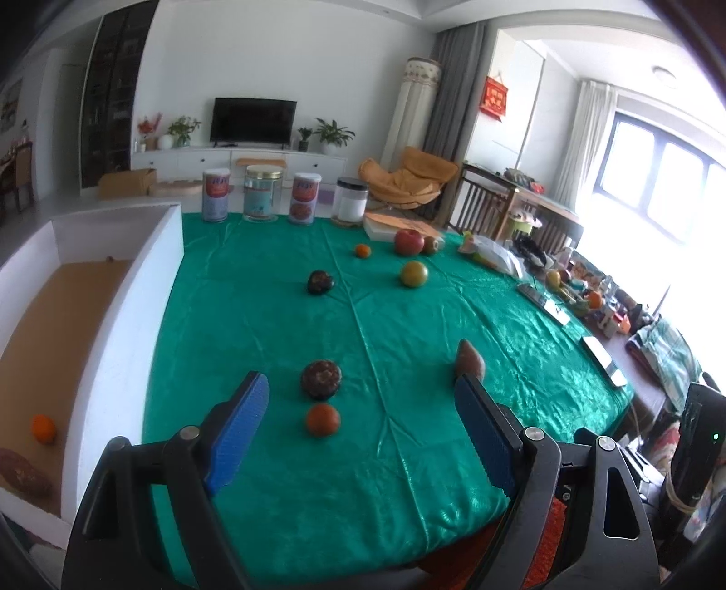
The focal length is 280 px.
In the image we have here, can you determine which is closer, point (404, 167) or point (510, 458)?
point (510, 458)

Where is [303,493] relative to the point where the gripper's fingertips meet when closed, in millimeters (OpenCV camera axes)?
(-46, 127, 60)

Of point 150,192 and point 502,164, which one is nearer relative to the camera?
point 150,192

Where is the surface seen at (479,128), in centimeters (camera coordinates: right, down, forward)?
(115.0, -164.9, 213.7)

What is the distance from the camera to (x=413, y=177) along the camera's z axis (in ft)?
7.602

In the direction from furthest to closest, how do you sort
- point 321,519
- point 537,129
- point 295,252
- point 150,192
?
1. point 537,129
2. point 150,192
3. point 295,252
4. point 321,519

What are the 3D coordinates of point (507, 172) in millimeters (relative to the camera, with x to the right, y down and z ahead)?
(1398, -1208, 2178)

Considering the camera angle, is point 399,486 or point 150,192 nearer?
point 399,486

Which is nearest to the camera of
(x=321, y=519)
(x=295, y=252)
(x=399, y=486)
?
(x=321, y=519)

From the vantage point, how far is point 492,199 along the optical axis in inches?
79.95

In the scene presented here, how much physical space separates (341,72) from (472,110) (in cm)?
137.5

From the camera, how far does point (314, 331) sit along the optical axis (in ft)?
1.179

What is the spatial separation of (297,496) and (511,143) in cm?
323.5

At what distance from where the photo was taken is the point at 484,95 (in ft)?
6.047

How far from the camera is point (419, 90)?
220.3 centimetres

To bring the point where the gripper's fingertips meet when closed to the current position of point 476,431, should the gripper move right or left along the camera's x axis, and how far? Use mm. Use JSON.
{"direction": "right", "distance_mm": 44}

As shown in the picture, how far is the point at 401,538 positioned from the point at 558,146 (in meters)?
3.860

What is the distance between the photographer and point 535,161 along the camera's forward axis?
247.8 centimetres

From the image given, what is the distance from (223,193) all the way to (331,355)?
0.456 m

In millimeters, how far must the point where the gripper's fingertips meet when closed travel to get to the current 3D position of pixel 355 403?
169

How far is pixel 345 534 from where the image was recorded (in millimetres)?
167

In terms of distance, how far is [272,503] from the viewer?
0.177 m

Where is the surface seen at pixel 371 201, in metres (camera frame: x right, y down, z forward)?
(0.117, -0.925, 2.505)

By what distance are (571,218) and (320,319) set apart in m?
2.815

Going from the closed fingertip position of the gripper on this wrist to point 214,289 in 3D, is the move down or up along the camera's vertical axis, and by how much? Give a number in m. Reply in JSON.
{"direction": "up", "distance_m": 0.050}

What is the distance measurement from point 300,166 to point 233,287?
261.1 cm

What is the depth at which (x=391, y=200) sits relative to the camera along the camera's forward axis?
2.008 m
